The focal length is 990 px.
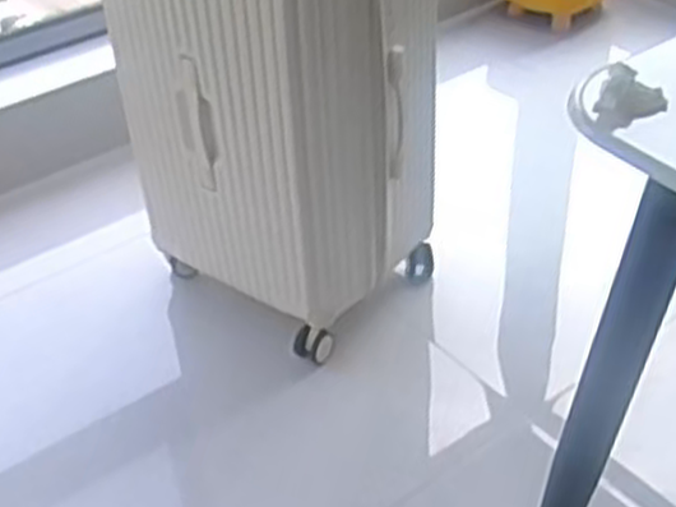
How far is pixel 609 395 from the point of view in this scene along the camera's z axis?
905 mm

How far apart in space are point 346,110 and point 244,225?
11.58 inches

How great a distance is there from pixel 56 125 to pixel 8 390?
788mm

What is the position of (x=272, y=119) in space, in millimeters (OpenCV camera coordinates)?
(-92, -188, 1403)

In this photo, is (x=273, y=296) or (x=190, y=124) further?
(x=273, y=296)

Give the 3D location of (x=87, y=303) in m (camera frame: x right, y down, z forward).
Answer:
(-0.642, 0.129, 2.557)

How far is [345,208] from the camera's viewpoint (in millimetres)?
1509

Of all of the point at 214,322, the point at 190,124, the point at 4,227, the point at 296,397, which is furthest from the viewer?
the point at 4,227

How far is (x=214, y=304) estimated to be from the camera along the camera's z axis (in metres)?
1.90

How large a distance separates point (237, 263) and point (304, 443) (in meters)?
0.34

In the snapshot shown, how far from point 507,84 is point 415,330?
117.1 centimetres

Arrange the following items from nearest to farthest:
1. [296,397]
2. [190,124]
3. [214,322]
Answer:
[190,124] → [296,397] → [214,322]

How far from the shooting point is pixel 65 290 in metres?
2.51

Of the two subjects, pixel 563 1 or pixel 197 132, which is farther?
pixel 563 1

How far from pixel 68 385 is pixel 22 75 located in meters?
0.92

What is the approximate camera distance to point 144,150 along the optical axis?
1.71 metres

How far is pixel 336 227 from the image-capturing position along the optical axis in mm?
1519

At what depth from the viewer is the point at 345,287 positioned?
1620 mm

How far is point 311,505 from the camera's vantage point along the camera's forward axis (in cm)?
173.8

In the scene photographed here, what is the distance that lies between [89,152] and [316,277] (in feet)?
3.05

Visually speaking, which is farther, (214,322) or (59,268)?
(59,268)

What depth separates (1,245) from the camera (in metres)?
2.32

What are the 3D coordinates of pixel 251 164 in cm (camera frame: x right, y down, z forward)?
(-12.7, -13.2, 148.1)
